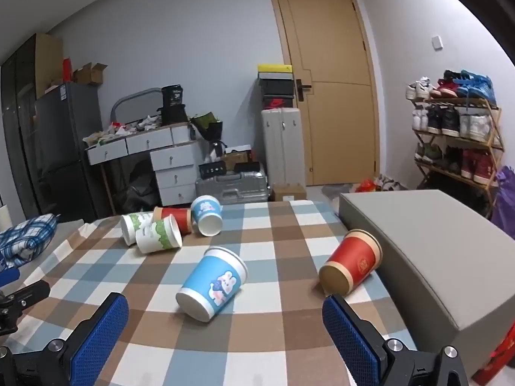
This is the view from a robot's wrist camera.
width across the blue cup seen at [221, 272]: 0.06 m
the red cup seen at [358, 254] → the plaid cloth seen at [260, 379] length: 0.20 m
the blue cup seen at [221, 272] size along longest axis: 0.10 m
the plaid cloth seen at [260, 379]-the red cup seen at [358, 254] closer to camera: The plaid cloth
